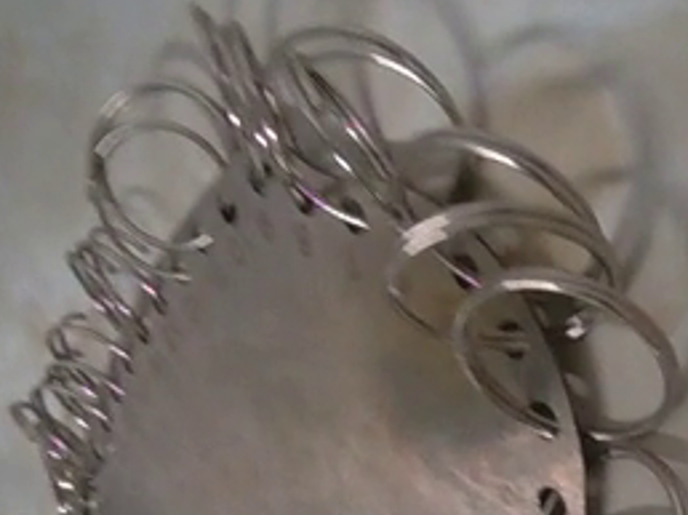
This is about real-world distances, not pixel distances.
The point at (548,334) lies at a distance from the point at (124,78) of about 3.8 inches.
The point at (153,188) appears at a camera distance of 7.1 inches.
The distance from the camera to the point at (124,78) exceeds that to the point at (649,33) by 3.4 inches.
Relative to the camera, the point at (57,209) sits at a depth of 8.5 inches.
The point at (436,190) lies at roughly 4.8 inches from the camera.
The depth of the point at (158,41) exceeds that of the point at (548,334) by 2.4 inches.
